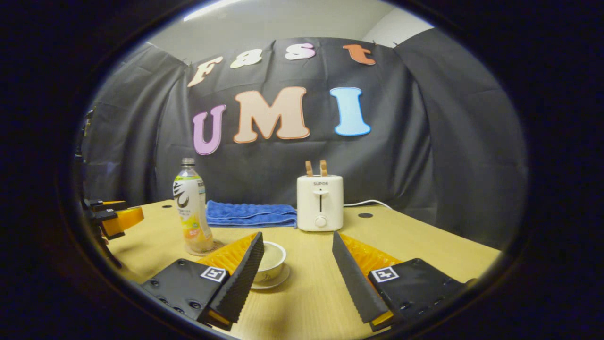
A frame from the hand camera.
Q: In the camera image, the bottle at <187, 188> is present on which side of the white toaster: right or left?
A: left
Q: Seen from the camera, does reaching the white toaster from its left put the hand between the bottle at <187, 188> and the white toaster?
A: yes
Q: Suppose a sound pulse were emitted from the camera. Which would it hit later, the bottle at <187, 188> or the white toaster?
A: the white toaster
Q: First claim: the bottle at <187, 188> is closer to the camera than the white toaster. Second claim: the white toaster is closer to the camera than the bottle at <187, 188>. Which should be rejected, the second claim or the first claim?
A: the second claim
